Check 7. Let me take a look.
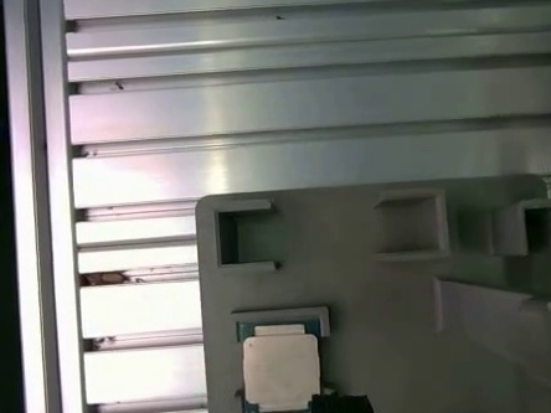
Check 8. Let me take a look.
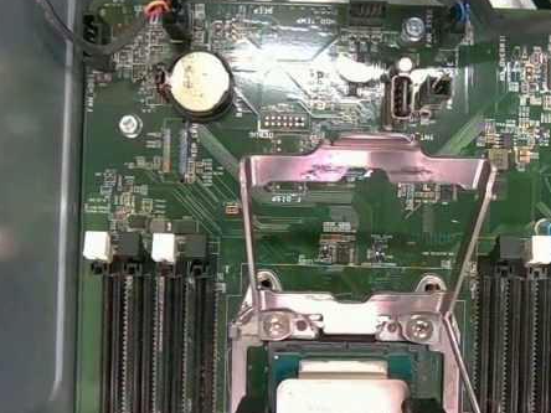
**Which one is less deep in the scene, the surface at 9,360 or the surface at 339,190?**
The surface at 9,360.

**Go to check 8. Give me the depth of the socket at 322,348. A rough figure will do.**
159 mm.

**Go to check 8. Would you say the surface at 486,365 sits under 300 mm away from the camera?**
Yes.

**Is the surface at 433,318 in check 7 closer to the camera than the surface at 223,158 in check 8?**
No.

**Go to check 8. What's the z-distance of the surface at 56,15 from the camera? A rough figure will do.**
147 mm.

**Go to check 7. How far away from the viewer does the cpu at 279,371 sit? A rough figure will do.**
276 mm.

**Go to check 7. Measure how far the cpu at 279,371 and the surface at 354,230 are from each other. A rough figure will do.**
94 mm.

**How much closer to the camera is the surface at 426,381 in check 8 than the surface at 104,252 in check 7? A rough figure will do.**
149 mm.

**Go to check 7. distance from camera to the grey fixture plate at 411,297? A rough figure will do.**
291 mm.

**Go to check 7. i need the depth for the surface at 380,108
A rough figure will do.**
307 mm.

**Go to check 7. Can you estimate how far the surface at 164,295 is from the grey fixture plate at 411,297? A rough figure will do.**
151 mm.

